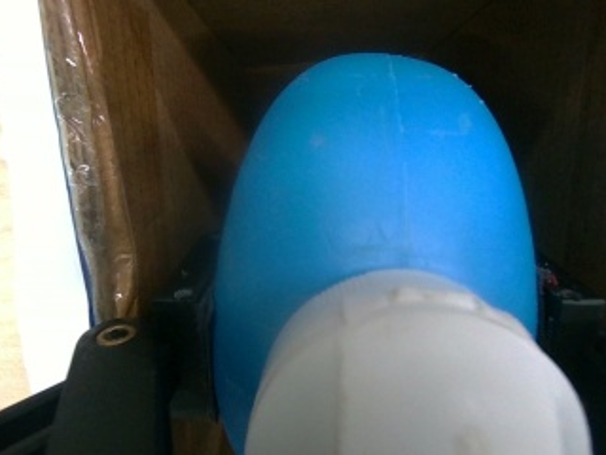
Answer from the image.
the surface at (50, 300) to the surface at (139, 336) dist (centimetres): 22.0
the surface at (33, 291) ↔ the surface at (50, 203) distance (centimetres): 5.5
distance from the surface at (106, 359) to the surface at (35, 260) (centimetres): 22.1
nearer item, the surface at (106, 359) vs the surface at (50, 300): surface at (106, 359)
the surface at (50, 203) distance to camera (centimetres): 24.0
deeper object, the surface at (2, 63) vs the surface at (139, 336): surface at (2, 63)
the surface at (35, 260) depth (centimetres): 24.7
